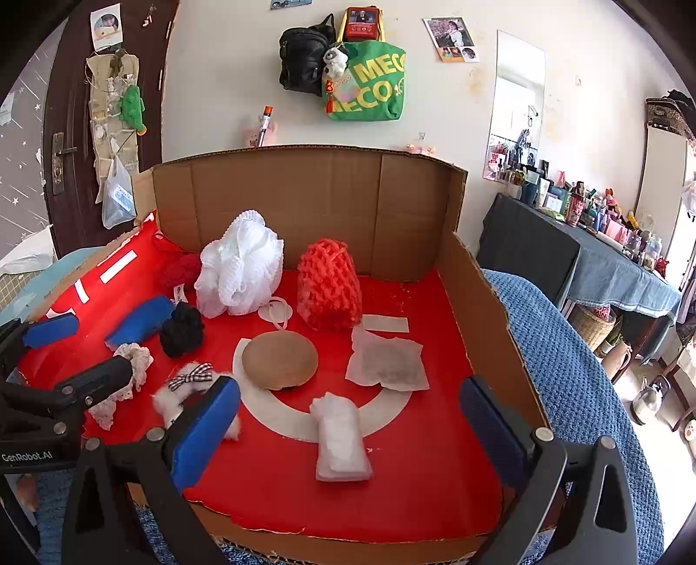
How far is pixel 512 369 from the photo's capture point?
0.108m

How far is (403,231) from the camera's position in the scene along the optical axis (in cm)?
26.1

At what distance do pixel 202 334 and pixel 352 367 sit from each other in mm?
116

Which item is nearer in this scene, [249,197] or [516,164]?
[249,197]

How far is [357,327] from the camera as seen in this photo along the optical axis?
0.218 metres

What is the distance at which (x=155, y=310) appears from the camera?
20.0 cm

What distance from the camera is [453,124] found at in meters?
0.960

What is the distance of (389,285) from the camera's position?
286 mm

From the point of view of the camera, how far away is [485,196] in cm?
113.4

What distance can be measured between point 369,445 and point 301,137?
1.268m

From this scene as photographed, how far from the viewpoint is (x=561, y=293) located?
0.642 meters

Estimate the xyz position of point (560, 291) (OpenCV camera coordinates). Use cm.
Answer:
(66.6, -3.1, 64.3)

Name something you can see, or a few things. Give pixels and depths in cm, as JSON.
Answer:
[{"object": "checked bow", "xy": [194, 376], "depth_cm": 14.6}, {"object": "tan round sponge", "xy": [279, 363], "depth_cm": 17.5}]

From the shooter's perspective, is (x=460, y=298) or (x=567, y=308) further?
(x=567, y=308)

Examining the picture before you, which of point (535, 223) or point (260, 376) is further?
point (535, 223)

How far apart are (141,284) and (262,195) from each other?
169 millimetres

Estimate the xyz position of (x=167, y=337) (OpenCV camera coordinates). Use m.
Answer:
(-0.132, 0.026, 0.161)

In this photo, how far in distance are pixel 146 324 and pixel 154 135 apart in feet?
4.924
